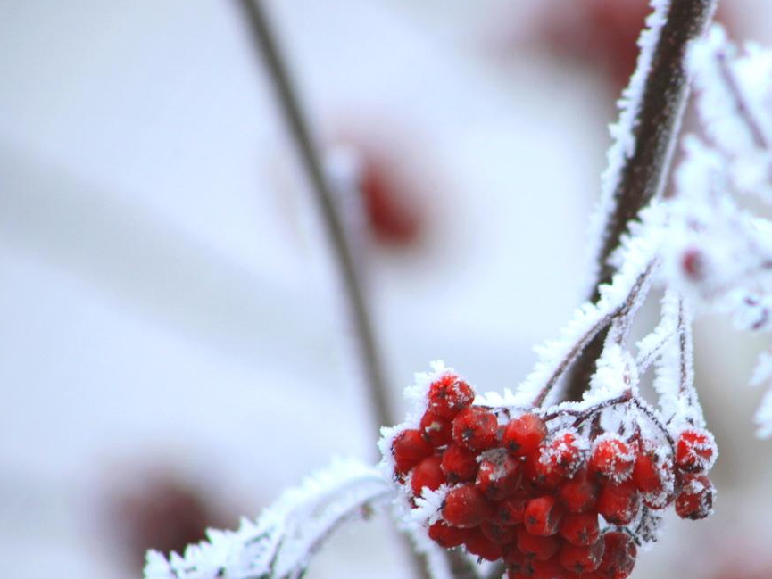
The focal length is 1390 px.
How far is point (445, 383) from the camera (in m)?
0.314
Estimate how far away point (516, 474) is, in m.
0.307
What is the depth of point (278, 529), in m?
0.356
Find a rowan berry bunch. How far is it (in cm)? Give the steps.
Location: (549, 483)
Edges: (394, 464), (710, 505)
Span in the image = sqrt((710 - 394)^2 + (505 - 464)^2) = 319 px
Physical span ≈ 7.1 cm
Distance from the camera = focal length * physical span / span in the image = 1390 * 7.1 / 319 = 30.9 cm
